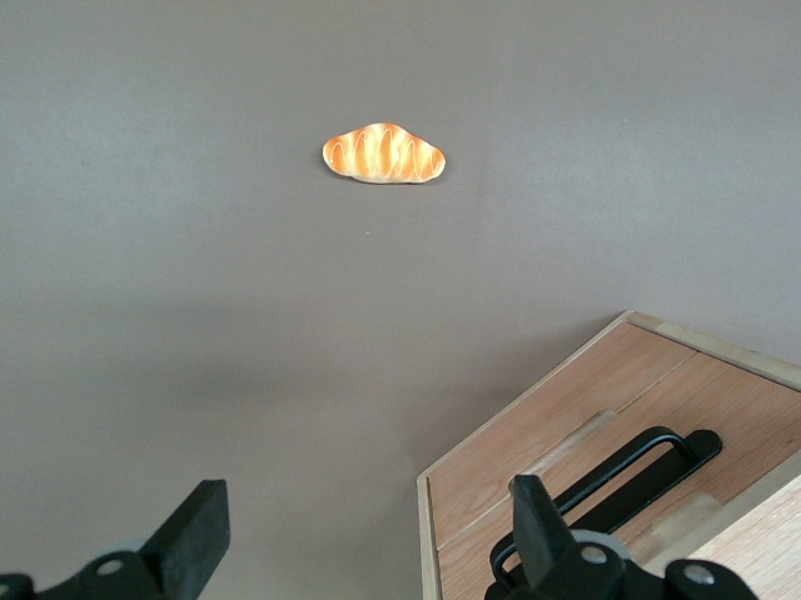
> how long the roll in real life
In m, please. Format: JSON
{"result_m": 0.137}
> The roll less wide than 0.041 m? Format: JSON
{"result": false}
> What's the depth to the roll (m)? Format: JSON
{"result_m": 0.548}
